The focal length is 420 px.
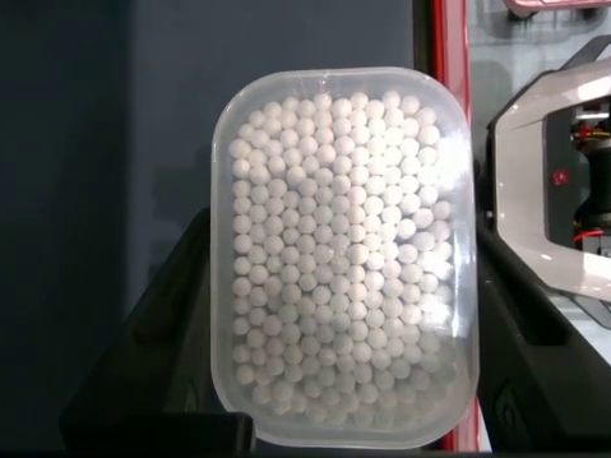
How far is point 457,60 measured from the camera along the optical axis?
0.19 meters

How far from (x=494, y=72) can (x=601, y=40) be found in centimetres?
22.5

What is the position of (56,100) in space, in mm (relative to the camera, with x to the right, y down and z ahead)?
(-126, -65, 214)

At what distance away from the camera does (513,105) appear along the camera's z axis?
0.79 metres

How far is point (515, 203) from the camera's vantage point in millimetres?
785

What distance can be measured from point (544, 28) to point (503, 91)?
17.0cm

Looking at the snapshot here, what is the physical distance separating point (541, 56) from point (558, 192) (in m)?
0.40

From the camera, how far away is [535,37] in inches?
39.04

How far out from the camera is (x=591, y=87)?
0.77 m

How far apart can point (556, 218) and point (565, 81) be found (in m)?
0.25

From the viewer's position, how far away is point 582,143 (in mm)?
818

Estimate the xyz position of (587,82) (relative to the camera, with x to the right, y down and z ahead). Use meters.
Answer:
(0.508, -0.264, 0.770)

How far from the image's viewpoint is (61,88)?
0.21 metres

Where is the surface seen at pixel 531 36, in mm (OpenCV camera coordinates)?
(524, -446, 993)

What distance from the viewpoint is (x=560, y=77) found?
30.84 inches

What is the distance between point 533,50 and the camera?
99.0 centimetres
